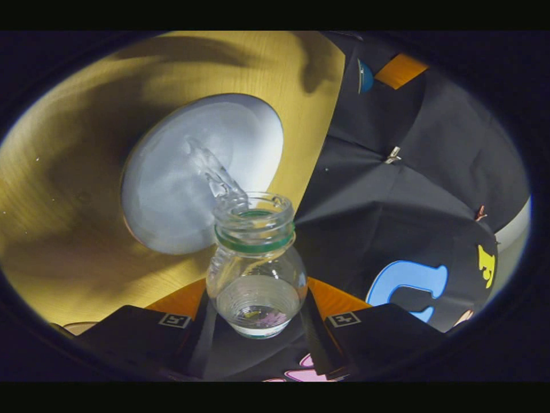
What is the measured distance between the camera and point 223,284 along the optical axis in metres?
0.09

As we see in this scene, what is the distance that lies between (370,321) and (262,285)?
6.2 cm

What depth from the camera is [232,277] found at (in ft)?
0.30

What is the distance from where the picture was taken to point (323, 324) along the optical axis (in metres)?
0.07

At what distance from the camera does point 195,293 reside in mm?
99

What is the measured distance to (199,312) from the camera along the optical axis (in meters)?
0.08

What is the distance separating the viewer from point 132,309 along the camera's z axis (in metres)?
0.06

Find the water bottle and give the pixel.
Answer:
(256, 264)

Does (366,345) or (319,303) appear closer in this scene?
(366,345)

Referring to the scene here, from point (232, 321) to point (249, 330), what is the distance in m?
0.01

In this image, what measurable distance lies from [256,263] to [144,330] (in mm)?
68

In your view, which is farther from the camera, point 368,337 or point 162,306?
point 162,306

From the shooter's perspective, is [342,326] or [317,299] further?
[317,299]

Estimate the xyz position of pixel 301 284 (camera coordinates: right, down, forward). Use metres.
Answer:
(0.017, 0.051, 0.102)

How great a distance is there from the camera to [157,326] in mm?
55

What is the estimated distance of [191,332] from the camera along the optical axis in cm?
5.9

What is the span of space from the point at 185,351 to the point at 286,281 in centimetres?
6.7

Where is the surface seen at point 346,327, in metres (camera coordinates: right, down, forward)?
(0.035, 0.060, 0.065)
